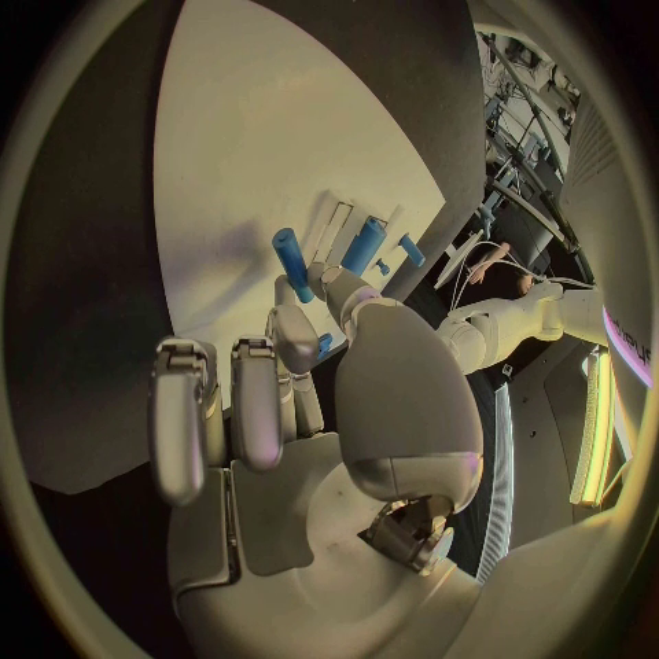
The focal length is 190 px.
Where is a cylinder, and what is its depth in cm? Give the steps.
Pixel: (364, 246)
Edges: (353, 239), (375, 253)
Size in the image = sqrt((375 - 353)**2 + (253 - 239)**2) = 26 px
Actual size ~ 2.3 cm
Depth = focal length * actual size / size in the image = 190 * 2.3 / 26 = 16.8 cm
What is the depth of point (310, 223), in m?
0.137
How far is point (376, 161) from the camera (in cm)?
12.7
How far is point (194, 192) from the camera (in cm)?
6.9
